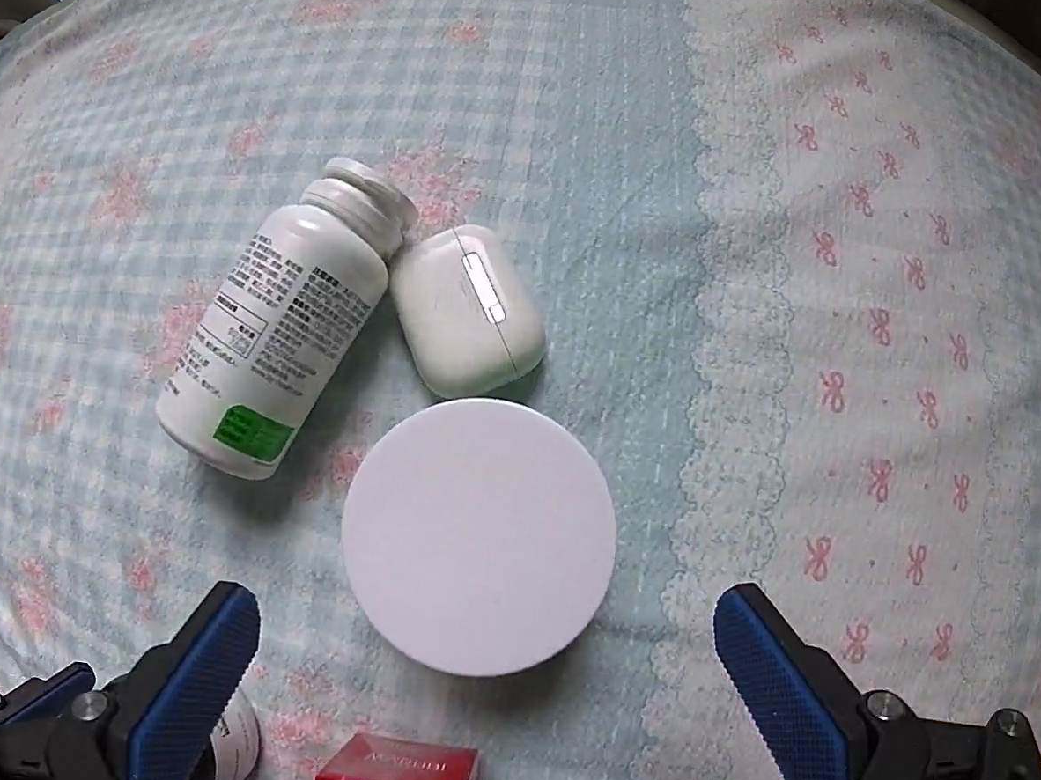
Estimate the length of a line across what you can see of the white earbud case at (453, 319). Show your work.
Actual size ≈ 4.3 cm
Edge pixels: (406, 340), (526, 287)
Apparent size = √((526 - 406)² + (340 - 287)²) = 131 px
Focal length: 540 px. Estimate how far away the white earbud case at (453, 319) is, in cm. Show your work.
Distance from the camera = focal length · actual size / apparent size = 540 · 4.3 / 131 = 17.7 cm
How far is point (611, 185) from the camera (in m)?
0.19
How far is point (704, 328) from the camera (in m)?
0.18
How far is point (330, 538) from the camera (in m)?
0.18
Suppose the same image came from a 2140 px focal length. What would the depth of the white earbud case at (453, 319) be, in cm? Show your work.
Distance from the camera = focal length · actual size / apparent size = 2140 · 4.3 / 131 = 70.2 cm
